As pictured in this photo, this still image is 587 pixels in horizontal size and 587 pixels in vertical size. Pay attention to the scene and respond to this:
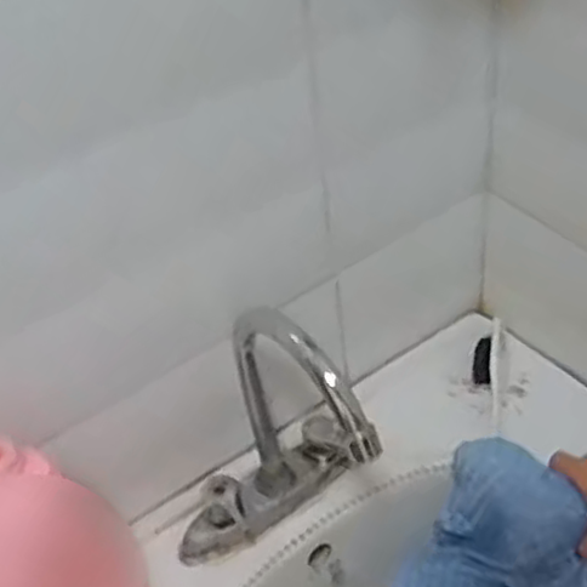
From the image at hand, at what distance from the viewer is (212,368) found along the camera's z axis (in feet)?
2.36

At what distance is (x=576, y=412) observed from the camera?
31.09 inches

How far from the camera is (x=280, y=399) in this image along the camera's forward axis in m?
0.80

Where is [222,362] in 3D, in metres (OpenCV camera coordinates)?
(-0.056, 0.059, 0.718)

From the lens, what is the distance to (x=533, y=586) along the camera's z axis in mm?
673

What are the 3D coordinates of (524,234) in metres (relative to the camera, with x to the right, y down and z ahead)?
(0.224, -0.056, 0.798)

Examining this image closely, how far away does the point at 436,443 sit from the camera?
79.7cm

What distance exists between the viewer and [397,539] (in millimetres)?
987

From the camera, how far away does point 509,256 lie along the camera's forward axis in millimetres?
828

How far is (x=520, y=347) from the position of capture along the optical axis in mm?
861

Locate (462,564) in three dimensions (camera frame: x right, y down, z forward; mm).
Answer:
(147, 236, 705)

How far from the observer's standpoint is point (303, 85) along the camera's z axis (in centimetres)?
62.3
